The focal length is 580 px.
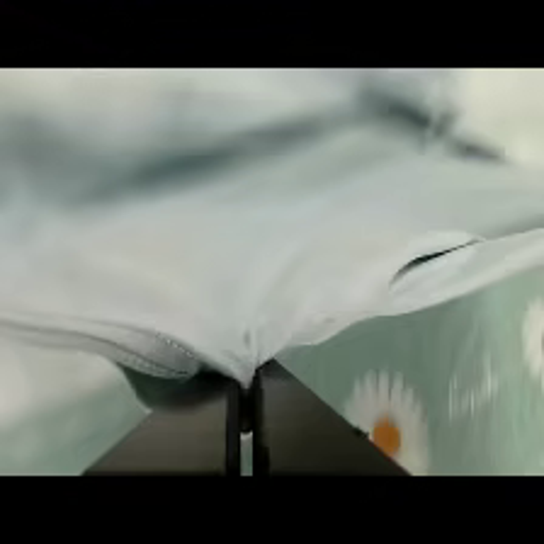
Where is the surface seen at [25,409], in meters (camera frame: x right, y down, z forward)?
(-0.166, 0.093, 0.424)

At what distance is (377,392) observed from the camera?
597 mm

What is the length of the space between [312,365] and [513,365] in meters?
0.30

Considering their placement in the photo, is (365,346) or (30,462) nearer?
(30,462)

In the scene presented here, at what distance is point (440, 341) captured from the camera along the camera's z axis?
2.154 feet

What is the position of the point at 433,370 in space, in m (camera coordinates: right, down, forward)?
(0.198, 0.098, 0.642)

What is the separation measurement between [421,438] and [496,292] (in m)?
0.23

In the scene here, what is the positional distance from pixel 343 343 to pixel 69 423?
277 mm

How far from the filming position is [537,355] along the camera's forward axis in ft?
2.44

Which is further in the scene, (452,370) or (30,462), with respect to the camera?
(452,370)

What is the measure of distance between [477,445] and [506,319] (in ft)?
0.55

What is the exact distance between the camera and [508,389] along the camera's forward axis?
0.70 m

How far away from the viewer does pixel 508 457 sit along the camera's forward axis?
26.49 inches

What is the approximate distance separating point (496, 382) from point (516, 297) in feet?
0.40

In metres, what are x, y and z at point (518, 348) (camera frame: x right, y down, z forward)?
(0.329, 0.083, 0.725)

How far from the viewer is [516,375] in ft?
2.34

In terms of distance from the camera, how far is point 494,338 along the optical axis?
704 millimetres

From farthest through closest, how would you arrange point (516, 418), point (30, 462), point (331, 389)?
1. point (516, 418)
2. point (331, 389)
3. point (30, 462)

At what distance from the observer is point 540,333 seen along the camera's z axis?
0.75m

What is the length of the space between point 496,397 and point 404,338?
0.15 metres

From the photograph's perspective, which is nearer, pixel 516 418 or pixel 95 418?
pixel 95 418

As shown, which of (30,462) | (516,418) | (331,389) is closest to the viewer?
(30,462)

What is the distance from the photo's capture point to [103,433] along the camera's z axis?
44.8 centimetres
